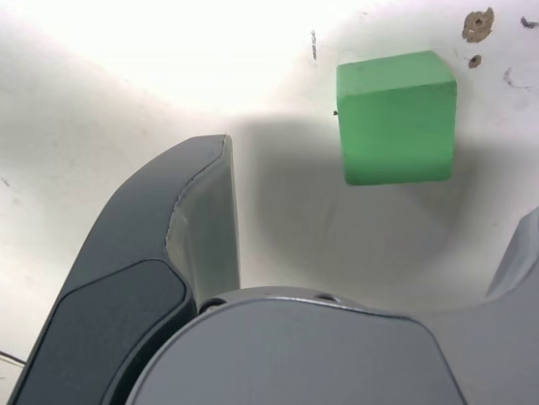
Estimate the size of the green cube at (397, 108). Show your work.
Physical size ≈ 5.2 cm
Edge pixels: (394, 57), (402, 182)
Apparent size = sqrt((402 - 394)^2 + (182 - 57)^2) = 125 px
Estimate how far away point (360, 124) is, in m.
0.14
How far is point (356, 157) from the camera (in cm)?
14.8
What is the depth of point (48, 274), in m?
0.32
